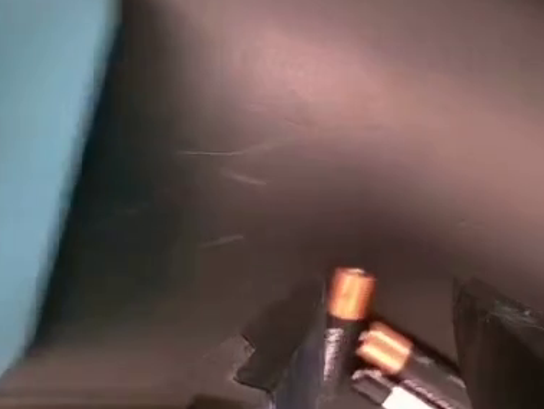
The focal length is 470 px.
width across the copper-topped battery at pixel <353, 282>	15 mm
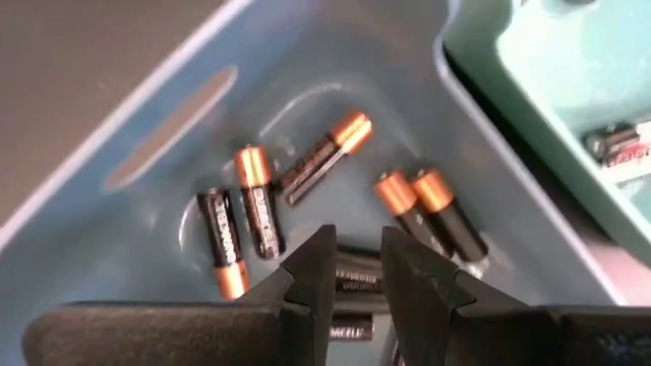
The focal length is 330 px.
width across the black-and-copper battery at pixel <251, 164>	13 mm
